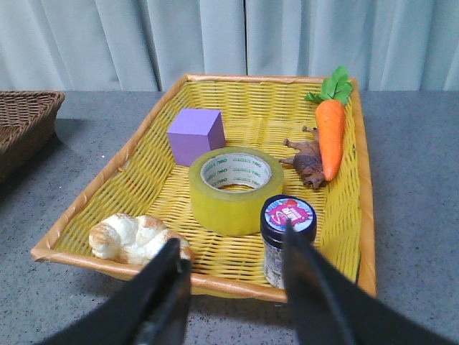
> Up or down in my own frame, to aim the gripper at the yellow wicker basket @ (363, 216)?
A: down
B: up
A
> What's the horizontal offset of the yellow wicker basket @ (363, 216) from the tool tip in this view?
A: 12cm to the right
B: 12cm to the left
A
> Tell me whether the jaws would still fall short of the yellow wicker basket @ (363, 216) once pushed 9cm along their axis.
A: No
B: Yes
B
